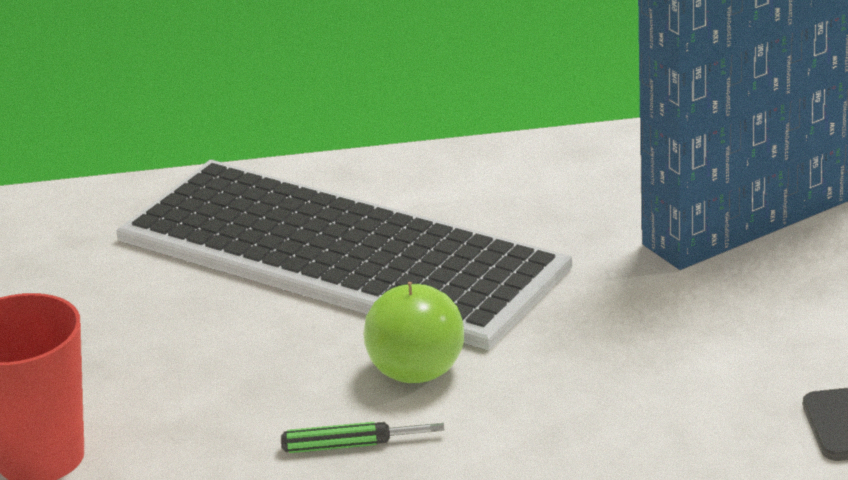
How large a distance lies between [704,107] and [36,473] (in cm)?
56.5

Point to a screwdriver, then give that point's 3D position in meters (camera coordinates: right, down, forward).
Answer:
[347, 435], at (-0.054, 0.138, 1.522)

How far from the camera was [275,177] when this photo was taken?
184.2 cm

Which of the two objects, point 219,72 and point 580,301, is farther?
point 219,72

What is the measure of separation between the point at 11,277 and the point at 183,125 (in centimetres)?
203.7

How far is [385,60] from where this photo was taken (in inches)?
155.32

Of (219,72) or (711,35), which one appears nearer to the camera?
(711,35)

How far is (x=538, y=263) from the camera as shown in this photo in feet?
5.560

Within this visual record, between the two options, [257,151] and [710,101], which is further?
[257,151]

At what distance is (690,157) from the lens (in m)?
1.654

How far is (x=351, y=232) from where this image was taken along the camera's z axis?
1750 millimetres

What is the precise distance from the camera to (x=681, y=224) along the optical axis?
66.11 inches

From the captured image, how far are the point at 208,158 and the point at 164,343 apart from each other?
6.660 ft

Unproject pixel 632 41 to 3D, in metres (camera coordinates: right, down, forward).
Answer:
(0.381, -0.362, 3.947)

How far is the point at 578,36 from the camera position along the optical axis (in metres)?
3.979

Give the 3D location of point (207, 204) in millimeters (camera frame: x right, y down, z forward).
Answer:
(-181, -30, 1804)

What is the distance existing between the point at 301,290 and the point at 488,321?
0.534ft

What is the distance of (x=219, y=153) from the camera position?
368.4cm
